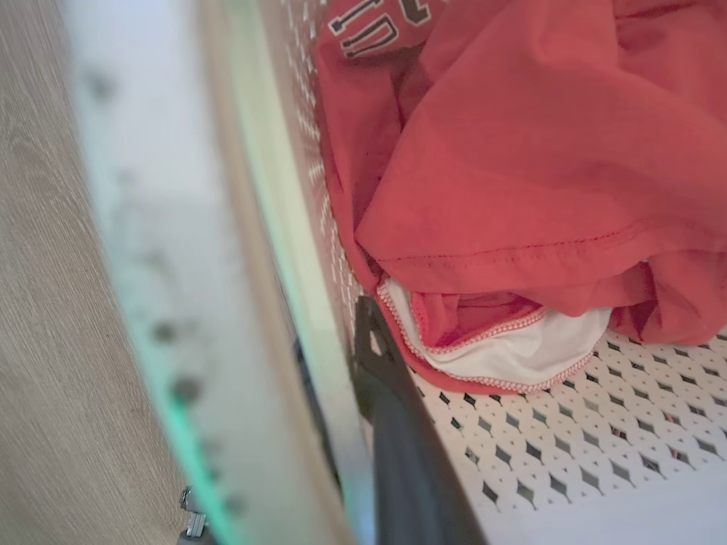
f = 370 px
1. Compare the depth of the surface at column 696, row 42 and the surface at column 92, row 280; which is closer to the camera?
The surface at column 696, row 42.
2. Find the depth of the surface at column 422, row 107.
11.0 centimetres.
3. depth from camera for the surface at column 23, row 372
38.4 centimetres.
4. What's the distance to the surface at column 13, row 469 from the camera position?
41.3 centimetres.
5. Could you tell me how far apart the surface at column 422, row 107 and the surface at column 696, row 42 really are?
9.9 centimetres.
